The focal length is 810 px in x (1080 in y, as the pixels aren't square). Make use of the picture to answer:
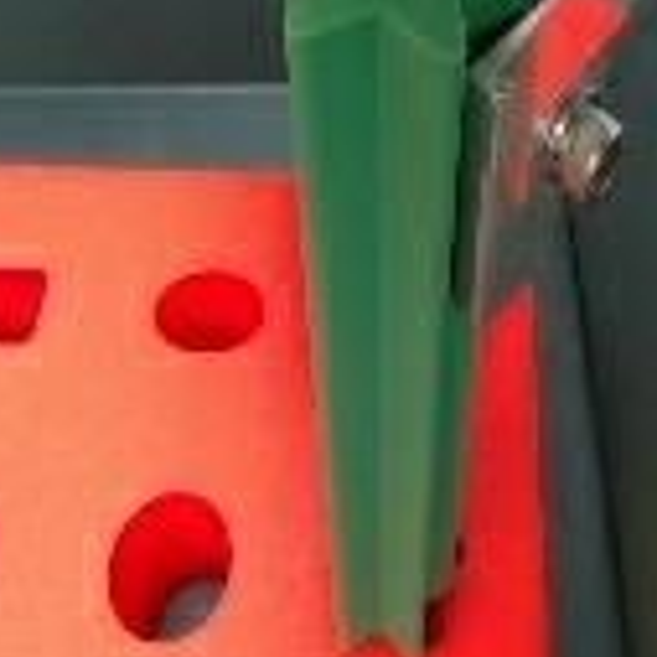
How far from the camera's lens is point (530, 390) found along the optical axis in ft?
0.827

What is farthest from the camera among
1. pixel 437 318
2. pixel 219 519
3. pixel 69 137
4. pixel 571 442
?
pixel 69 137

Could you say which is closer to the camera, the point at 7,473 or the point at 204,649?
the point at 204,649

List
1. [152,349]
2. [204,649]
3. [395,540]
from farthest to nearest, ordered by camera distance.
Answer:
[152,349], [204,649], [395,540]

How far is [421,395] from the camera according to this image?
15.3cm

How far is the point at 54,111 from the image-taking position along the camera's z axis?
0.398 meters

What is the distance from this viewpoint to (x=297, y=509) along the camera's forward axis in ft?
0.786

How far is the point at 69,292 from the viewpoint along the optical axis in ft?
0.927

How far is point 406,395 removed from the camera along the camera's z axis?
0.157 metres

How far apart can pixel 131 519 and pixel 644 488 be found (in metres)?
0.169

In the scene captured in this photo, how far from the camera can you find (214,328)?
0.296 meters

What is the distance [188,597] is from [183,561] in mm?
14

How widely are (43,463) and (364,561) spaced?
113mm

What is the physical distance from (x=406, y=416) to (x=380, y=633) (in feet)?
0.245

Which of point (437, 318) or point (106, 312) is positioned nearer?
point (437, 318)

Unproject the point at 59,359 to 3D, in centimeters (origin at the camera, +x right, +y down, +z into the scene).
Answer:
(-8.7, 0.8, 27.0)

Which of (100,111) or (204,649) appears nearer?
(204,649)

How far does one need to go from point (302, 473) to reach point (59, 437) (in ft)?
0.252

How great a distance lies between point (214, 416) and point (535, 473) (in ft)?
0.328

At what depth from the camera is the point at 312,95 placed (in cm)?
12.3

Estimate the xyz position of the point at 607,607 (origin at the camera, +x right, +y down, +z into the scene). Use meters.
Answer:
(0.096, 0.072, 0.267)

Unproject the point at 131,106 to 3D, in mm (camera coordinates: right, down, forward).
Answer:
(-93, -79, 396)

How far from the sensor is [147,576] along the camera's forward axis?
25.6 centimetres
